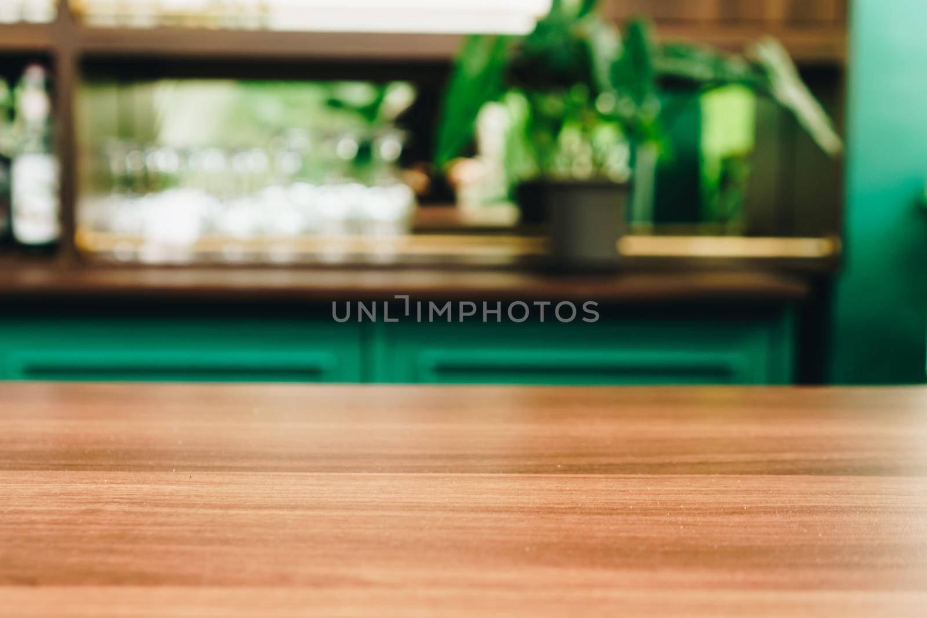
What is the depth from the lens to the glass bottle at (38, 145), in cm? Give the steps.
Opposite edges: (32, 64), (35, 246)
Physical span across the line of sight ≈ 36.6 cm
Span in pixels = √((35 − 32)² + (246 − 64)²) = 182 px
Focal length ≈ 850 px
Depth = focal length × physical span ÷ span in pixels = 850 × 36.6 ÷ 182 = 170.9 cm
